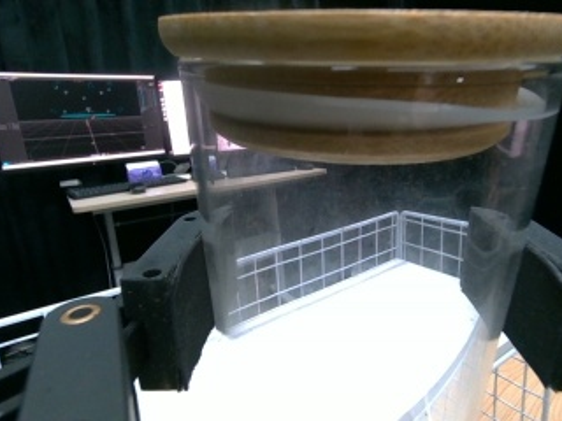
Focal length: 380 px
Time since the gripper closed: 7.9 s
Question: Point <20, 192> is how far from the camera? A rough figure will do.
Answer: Roughly 163 cm.

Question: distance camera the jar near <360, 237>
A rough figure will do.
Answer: Roughly 6 cm.

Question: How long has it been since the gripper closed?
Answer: 7.9 seconds

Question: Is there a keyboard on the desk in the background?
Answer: Yes, a dark keyboard is on the desk.

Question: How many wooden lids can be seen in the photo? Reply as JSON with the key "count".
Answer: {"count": 1}

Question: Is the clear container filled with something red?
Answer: No, nothing red can be seen inside the clear container.

